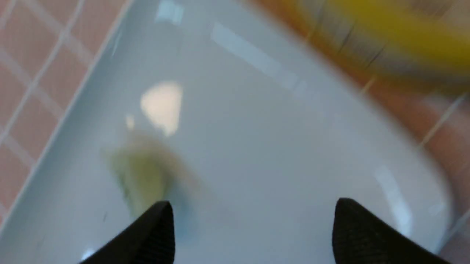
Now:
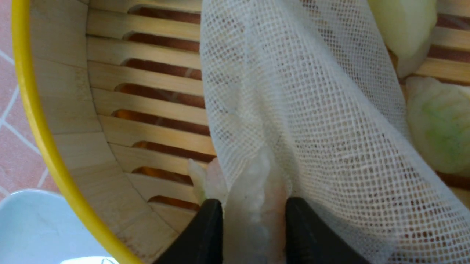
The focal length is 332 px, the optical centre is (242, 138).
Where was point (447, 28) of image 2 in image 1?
out of view
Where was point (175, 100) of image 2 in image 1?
out of view
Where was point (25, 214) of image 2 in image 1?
[141, 39]
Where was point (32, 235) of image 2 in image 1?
[139, 67]
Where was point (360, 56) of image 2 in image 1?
out of view
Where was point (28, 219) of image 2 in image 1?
[141, 45]
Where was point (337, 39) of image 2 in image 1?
out of view
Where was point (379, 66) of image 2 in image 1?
out of view
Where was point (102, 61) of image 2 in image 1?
out of view
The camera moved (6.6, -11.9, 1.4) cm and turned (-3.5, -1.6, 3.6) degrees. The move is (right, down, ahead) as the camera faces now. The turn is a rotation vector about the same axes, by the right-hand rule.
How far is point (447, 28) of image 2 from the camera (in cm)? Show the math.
Same point in image 1: out of view, so can't triangulate
Depth by eye ≈ 14.2 cm
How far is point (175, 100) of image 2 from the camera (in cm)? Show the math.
Same point in image 1: out of view, so can't triangulate
Depth by eye ≈ 17.4 cm
